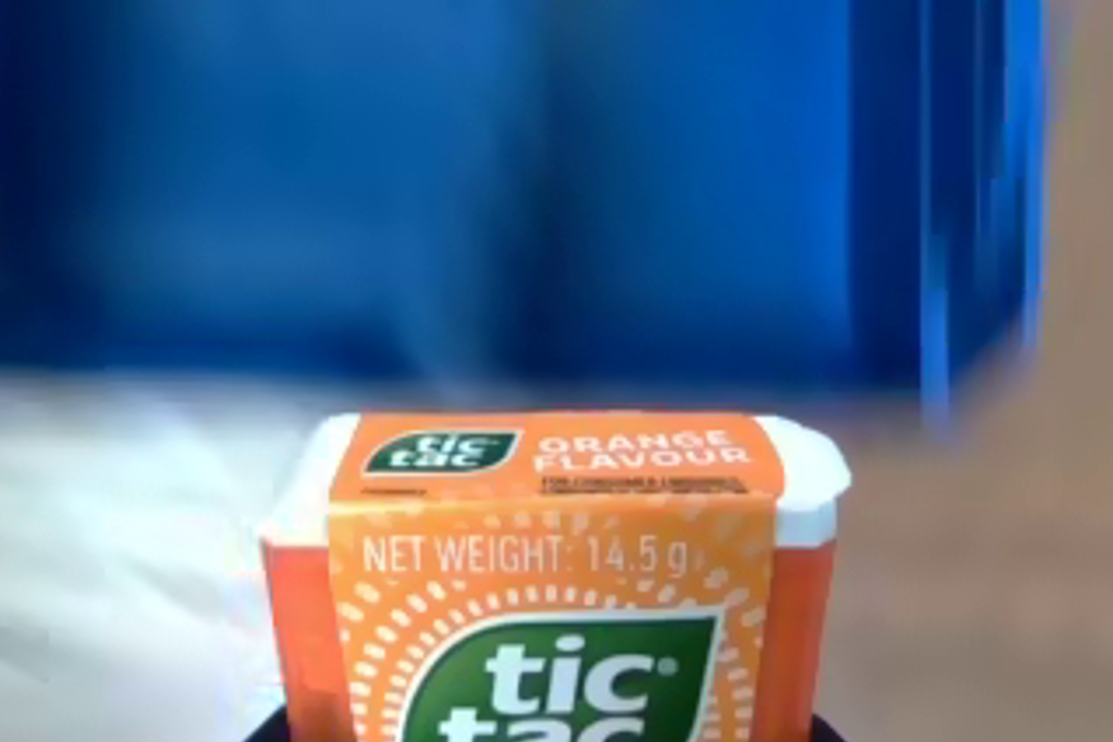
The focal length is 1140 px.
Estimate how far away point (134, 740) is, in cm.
26.5
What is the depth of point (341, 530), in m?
0.07
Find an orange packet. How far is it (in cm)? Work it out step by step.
Pixel: (547, 572)
Endpoints: (288, 701), (810, 701)
Size in the image = 810 − 288 = 522 px
Real size ≈ 3.5 cm
Distance from the camera = focal length × real size / size in the image = 1140 × 3.5 / 522 = 7.6 cm
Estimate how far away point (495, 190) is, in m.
0.28
